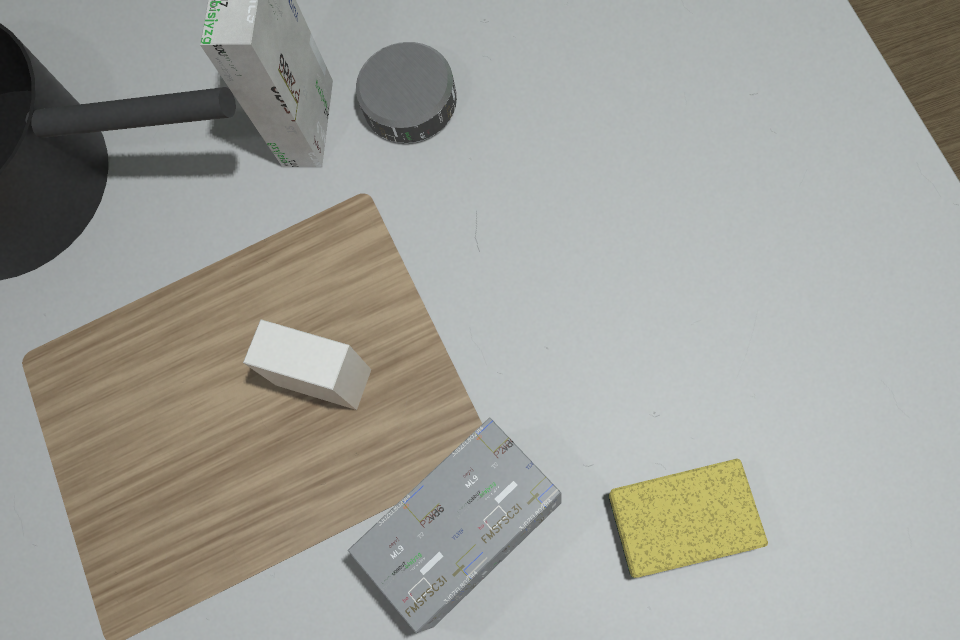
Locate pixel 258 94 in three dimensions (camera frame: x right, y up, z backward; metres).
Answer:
(-0.167, 0.170, -0.625)

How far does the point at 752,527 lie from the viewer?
58.0cm

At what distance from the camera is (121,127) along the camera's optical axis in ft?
2.054

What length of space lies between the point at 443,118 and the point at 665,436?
32.6cm

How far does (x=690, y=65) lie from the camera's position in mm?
729

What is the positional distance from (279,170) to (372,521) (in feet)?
1.048

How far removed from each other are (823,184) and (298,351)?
44.4 centimetres

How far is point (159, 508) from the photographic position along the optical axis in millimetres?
653

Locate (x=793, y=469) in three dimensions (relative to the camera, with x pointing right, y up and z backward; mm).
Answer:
(234, -111, -617)

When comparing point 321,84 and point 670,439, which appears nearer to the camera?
point 670,439

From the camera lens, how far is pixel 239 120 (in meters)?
0.756

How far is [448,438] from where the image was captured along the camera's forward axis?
0.647 metres

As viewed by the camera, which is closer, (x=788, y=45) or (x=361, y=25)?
(x=788, y=45)

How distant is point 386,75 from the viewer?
71.4 cm

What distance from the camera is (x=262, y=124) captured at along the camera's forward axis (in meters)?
0.667

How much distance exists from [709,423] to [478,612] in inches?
8.83

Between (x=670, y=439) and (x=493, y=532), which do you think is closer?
(x=493, y=532)
